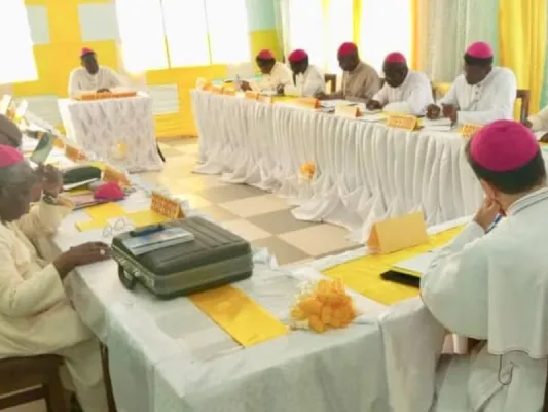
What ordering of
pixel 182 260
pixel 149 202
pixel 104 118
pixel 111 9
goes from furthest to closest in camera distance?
pixel 111 9
pixel 104 118
pixel 149 202
pixel 182 260

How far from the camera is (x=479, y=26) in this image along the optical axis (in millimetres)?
5371

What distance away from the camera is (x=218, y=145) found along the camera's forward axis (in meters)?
6.33

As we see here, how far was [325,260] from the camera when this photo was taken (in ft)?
6.04

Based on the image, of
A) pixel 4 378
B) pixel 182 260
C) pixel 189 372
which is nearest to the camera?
pixel 189 372

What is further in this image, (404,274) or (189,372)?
(404,274)

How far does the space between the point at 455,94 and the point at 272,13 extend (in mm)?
4834

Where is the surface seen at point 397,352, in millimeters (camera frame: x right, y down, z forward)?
(290, 345, 1428)

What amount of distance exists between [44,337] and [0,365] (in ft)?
0.51

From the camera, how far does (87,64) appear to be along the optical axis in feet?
22.6

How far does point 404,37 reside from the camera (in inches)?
247

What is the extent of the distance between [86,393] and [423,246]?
1.24 metres

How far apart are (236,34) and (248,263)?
740 cm

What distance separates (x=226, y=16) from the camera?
8.50 meters

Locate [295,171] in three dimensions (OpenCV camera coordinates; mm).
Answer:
(180, -287, 5048)

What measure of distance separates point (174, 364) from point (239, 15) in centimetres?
786

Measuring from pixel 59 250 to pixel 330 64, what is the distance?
19.7ft

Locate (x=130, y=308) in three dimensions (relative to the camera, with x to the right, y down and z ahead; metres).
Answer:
(-0.38, 0.27, 1.60)

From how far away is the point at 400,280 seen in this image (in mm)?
1670

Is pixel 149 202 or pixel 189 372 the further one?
pixel 149 202

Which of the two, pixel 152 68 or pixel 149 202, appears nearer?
pixel 149 202

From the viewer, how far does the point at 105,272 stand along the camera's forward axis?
73.6 inches

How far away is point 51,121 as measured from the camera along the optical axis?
791cm
